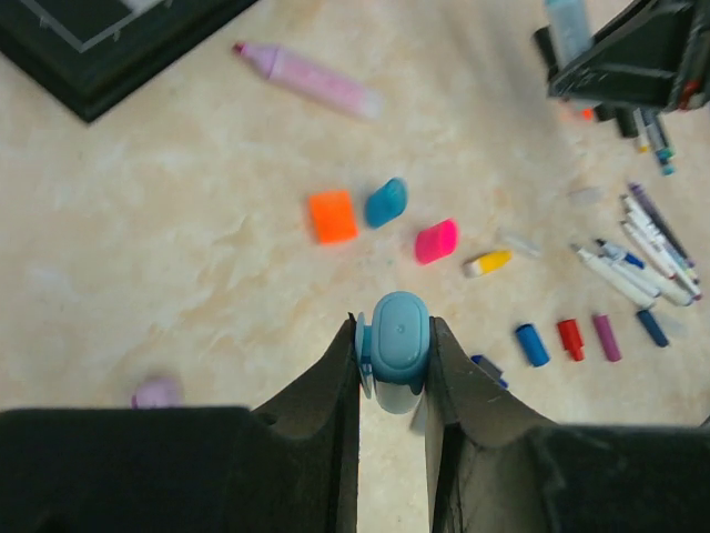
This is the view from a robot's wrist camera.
How far from the camera would you say the spot at (312, 114) is? Reply in plain English.
Answer:
From where the picture was taken, the spot at (312, 114) is about 32.7 centimeters away.
Which object, the spot at (269, 205) or the light blue pen cap at pixel (399, 339), has more distance to the camera? Reply in plain English.
Answer:
In this photo, of the spot at (269, 205) and the light blue pen cap at pixel (399, 339), the more distant one is the spot at (269, 205).
camera to the spot at (212, 208) distance pls
Reply in plain English.
Answer:
The camera sees the spot at (212, 208) at a depth of 28.6 centimeters.
Estimate the camera's range to the spot at (117, 39). Reply in plain English.
Answer:
The estimated depth of the spot at (117, 39) from the camera is 24.5 centimeters.
How far from the camera would you say the spot at (503, 350) is? Reply in plain English.
Answer:
The spot at (503, 350) lies at roughly 35.5 centimeters from the camera.
Say the depth of the spot at (200, 83). Reply in plain English.
Answer:
The range from the camera to the spot at (200, 83) is 29.9 centimeters.
What distance is the spot at (681, 50) from the camera at? Reply in plain English.
Answer:
The spot at (681, 50) appears at a camera distance of 27.7 centimeters.
